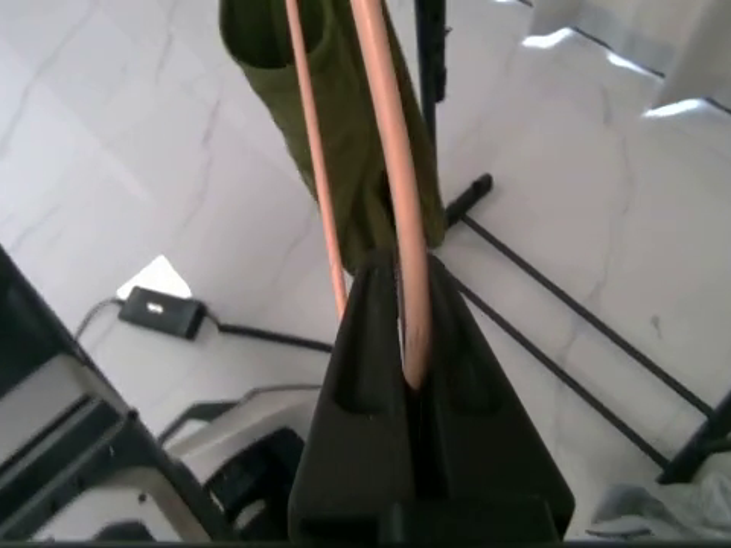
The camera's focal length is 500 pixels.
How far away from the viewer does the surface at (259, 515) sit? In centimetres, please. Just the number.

82.1

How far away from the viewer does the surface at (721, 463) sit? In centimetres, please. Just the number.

95.2

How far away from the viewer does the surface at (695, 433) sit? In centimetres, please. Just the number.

97.8

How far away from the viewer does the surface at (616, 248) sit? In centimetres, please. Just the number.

115.9

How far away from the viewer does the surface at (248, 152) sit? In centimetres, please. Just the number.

143.6

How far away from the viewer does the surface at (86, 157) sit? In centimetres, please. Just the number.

150.7

